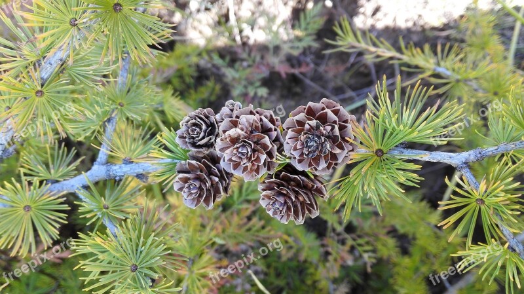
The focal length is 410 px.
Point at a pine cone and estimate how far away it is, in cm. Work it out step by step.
Pixel: (319, 136)
Edges: (295, 166), (342, 107)
Size in the image = sqrt((342 - 295)^2 + (166 - 107)^2) = 75 px
Physical size: about 2.6 cm
Distance from the camera = focal length * physical size / size in the image = 410 * 2.6 / 75 = 14.2 cm
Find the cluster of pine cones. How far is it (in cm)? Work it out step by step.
Pixel: (259, 154)
Edges: (177, 165), (356, 148)
Size in the image = sqrt((356 - 177)^2 + (165 - 148)^2) = 180 px
Physical size: about 6.5 cm
Distance from the camera = focal length * physical size / size in the image = 410 * 6.5 / 180 = 14.8 cm
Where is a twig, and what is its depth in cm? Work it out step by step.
Pixel: (107, 174)
Edges: (49, 187), (175, 161)
Size in the image = sqrt((175 - 49)^2 + (187 - 161)^2) = 129 px
Physical size: about 6.0 cm
Distance from the camera = focal length * physical size / size in the image = 410 * 6.0 / 129 = 19.1 cm
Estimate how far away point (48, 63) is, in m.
0.165
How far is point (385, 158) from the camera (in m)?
0.151
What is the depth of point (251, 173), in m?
0.144
